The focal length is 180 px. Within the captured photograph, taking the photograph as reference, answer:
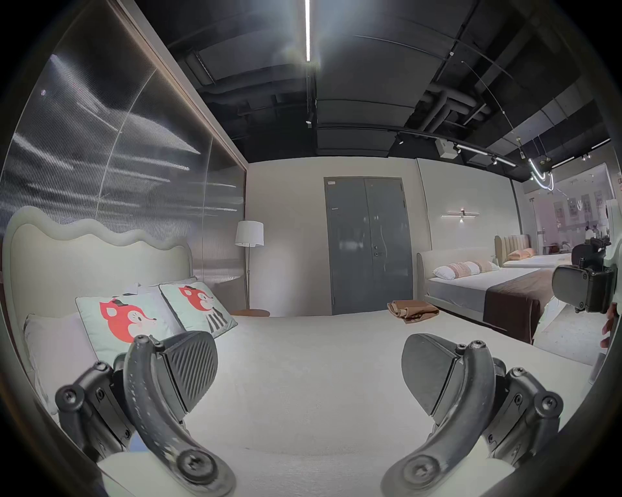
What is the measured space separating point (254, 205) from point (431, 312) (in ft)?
9.646

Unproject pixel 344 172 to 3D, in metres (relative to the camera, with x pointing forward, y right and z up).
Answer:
(3.042, 0.586, 1.325)

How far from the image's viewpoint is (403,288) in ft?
9.484

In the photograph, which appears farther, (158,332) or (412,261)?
(412,261)

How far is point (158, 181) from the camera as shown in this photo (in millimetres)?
1066

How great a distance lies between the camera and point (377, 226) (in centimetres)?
296.7

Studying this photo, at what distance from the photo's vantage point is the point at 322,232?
9.750 feet

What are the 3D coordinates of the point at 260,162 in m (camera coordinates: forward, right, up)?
(3.110, -0.952, 1.598)

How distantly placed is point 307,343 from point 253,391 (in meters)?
0.424

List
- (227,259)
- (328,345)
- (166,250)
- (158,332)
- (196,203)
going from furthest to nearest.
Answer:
(227,259) → (196,203) → (166,250) → (328,345) → (158,332)

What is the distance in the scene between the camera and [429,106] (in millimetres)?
2292

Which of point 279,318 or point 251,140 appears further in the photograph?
point 251,140

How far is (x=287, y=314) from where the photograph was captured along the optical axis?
287.1 cm

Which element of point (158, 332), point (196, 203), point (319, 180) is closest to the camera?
point (158, 332)

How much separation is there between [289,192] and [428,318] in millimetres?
2738

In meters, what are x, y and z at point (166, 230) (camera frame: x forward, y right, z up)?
(1.175, -1.161, 0.143)

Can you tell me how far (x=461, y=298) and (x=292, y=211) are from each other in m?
2.806

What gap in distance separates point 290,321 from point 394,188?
2900mm

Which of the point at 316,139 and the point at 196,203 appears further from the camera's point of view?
the point at 316,139

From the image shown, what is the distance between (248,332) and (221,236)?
5.101 ft

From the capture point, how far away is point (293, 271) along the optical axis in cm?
292.6

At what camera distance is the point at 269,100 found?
2.529 m

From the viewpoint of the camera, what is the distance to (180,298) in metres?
0.827
